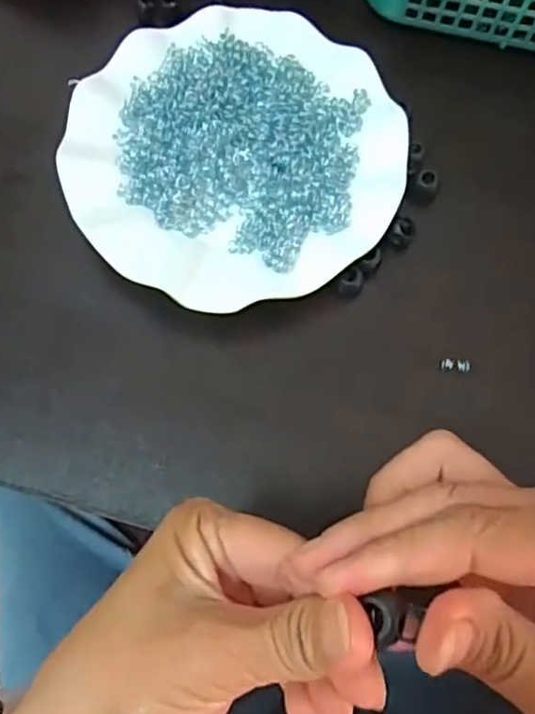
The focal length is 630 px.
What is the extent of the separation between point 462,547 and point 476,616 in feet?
0.059

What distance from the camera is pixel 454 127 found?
0.412 metres

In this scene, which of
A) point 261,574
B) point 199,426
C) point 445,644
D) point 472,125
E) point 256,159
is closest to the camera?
point 445,644

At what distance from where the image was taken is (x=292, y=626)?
0.615 ft

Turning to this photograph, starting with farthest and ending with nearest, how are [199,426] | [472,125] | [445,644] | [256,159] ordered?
1. [472,125]
2. [256,159]
3. [199,426]
4. [445,644]

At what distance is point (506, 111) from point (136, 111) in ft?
0.787

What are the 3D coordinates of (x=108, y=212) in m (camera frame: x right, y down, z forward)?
(-0.086, -0.078, 0.337)

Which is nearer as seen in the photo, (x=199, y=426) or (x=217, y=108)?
(x=199, y=426)

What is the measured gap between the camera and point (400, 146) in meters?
0.345

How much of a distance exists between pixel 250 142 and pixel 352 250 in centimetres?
8.7

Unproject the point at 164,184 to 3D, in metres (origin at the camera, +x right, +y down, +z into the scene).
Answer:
(-0.057, -0.096, 0.347)

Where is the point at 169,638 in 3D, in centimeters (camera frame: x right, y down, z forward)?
(-2.9, 8.2, 18.8)

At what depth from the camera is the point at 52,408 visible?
1.050 feet

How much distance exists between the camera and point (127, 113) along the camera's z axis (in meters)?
0.353

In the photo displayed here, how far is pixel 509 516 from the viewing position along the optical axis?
18.5cm

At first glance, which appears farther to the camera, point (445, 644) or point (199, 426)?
point (199, 426)

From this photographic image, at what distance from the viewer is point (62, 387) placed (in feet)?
1.063

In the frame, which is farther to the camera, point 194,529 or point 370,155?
point 370,155

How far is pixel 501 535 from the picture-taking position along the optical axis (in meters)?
0.184

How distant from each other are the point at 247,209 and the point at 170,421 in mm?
123

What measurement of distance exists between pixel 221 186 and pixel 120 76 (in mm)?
89

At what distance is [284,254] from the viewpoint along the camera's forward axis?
1.079ft

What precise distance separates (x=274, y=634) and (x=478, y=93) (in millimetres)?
359
